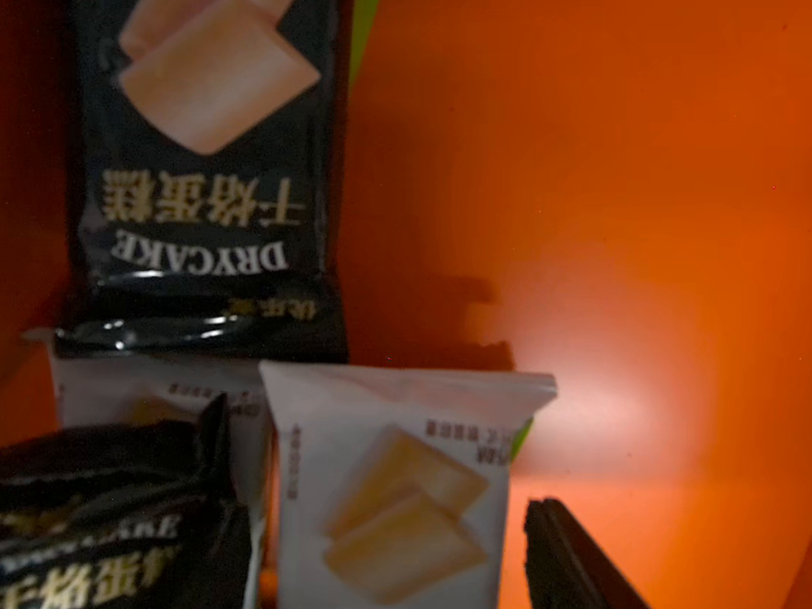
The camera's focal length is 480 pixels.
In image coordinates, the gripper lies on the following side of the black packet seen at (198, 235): right.
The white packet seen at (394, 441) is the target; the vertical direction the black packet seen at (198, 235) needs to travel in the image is down.
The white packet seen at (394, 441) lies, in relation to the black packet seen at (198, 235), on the right side of it in the image.
